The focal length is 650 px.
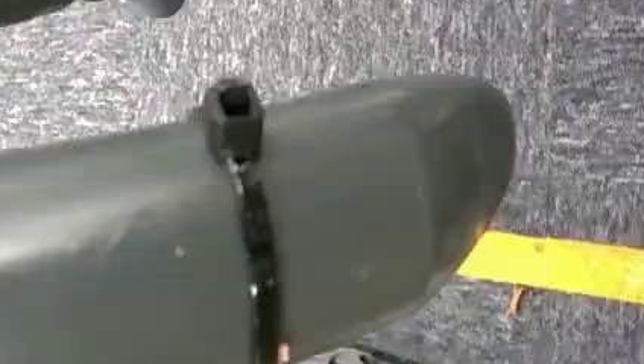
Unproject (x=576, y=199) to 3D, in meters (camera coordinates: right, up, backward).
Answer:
(0.222, -0.014, -0.595)

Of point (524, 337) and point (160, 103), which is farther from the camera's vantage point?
point (160, 103)

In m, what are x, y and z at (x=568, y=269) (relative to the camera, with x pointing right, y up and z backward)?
(0.215, -0.076, -0.597)

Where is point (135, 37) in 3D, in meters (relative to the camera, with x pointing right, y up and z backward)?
(-0.242, 0.188, -0.817)

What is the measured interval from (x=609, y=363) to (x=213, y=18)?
1.782ft

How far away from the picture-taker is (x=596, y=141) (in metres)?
0.59

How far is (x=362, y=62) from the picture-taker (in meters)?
0.68

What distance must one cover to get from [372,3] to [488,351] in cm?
36.0

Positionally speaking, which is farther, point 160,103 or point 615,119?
point 160,103

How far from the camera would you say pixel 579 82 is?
59.3 centimetres

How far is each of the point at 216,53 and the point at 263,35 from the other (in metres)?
0.07

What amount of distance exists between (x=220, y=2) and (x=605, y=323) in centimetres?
52.3

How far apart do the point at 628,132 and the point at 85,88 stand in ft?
2.14

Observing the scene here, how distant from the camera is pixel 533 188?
61.0 cm

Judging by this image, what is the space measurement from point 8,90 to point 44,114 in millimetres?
87

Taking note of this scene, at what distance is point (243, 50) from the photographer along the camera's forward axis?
2.450ft

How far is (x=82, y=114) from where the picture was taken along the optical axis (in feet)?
2.83

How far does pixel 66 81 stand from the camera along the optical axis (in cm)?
87.5

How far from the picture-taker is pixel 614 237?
58.2 centimetres

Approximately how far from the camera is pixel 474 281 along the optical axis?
633mm
